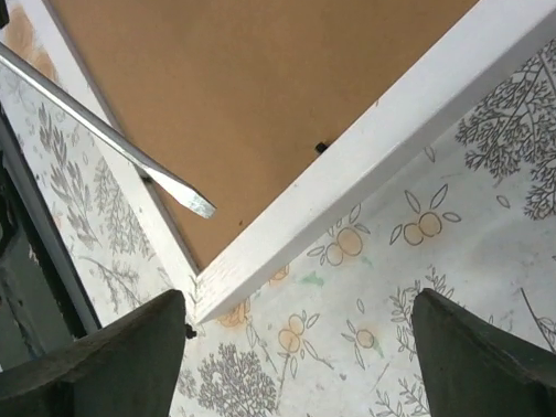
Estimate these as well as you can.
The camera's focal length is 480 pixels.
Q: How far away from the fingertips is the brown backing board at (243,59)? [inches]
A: 4.4 inches.
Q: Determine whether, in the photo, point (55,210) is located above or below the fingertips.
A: Above.
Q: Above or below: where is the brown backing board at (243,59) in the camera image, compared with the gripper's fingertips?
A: Above.
